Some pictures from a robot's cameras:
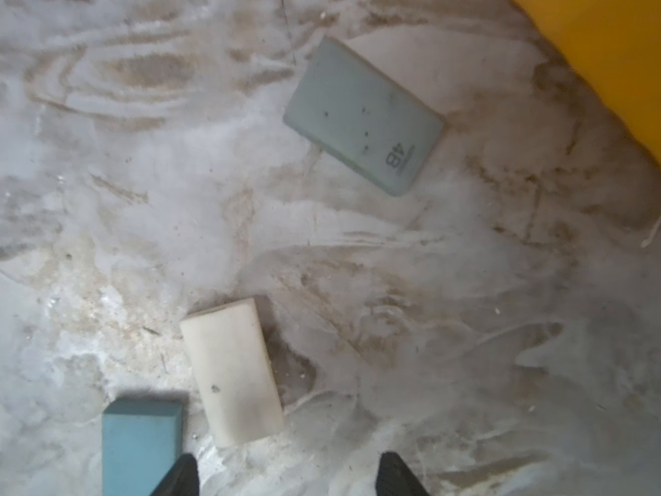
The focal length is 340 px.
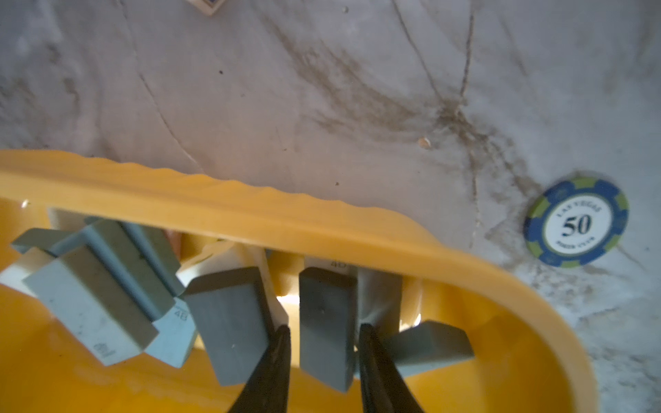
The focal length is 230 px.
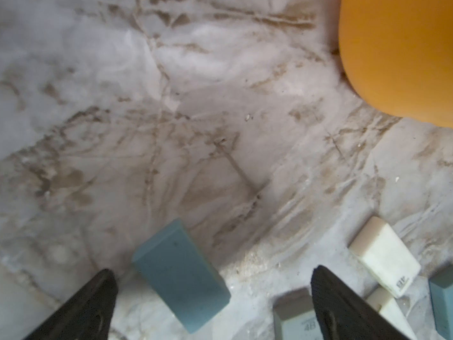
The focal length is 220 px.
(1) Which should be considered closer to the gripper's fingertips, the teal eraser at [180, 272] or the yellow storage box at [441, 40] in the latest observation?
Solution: the teal eraser
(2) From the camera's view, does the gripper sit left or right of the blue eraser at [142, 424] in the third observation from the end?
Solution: right
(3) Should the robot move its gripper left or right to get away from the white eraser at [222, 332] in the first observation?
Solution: right
